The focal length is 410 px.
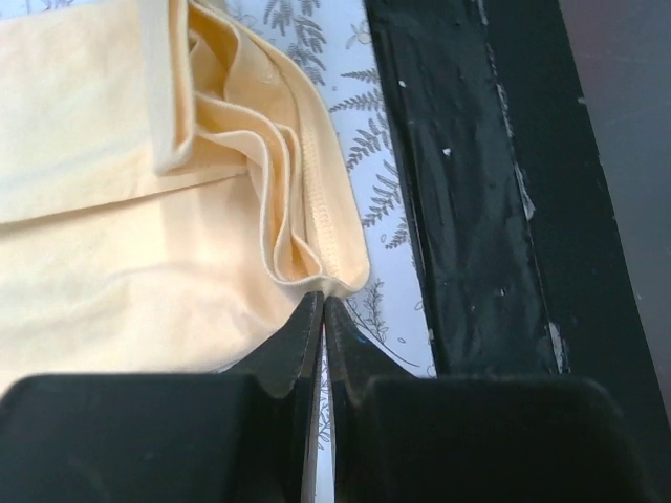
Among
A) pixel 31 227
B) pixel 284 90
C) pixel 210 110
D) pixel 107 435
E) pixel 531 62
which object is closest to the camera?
pixel 107 435

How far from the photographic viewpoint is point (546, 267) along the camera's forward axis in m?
0.239

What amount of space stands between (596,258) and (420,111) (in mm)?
137

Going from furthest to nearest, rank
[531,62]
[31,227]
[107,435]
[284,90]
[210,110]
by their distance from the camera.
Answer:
[531,62] > [31,227] > [284,90] > [210,110] > [107,435]

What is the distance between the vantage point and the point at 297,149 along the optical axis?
0.192m

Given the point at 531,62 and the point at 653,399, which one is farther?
the point at 531,62

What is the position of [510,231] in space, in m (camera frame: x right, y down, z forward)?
(0.108, -0.014, 0.242)

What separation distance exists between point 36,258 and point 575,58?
0.347 meters

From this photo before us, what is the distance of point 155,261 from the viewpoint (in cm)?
22.0

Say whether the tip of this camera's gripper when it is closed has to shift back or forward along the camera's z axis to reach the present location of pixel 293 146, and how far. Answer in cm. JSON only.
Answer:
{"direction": "forward", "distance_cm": 4.2}

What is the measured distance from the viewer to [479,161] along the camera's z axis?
24.9cm

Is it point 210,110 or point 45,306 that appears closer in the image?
point 210,110

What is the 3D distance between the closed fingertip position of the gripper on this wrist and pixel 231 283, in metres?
0.081

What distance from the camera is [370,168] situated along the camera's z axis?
9.55 inches

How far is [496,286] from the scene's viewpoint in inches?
9.28

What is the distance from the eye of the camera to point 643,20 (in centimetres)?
27.5

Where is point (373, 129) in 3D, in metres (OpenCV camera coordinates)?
(0.028, -0.076, 0.247)

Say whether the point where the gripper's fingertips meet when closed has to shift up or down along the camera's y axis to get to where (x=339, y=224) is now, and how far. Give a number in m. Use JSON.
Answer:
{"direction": "up", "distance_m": 0.033}

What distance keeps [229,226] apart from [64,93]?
13.0 cm

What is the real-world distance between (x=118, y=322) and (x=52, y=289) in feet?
0.130

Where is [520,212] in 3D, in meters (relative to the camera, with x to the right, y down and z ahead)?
(0.115, -0.026, 0.244)

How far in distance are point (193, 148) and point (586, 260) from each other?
0.227 metres

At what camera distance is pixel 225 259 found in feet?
0.712

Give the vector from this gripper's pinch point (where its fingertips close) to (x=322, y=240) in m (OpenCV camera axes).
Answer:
(-0.001, -0.025, 0.044)

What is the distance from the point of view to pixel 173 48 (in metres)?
0.165

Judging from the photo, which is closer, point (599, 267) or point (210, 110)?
point (210, 110)

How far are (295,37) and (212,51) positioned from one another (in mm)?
86
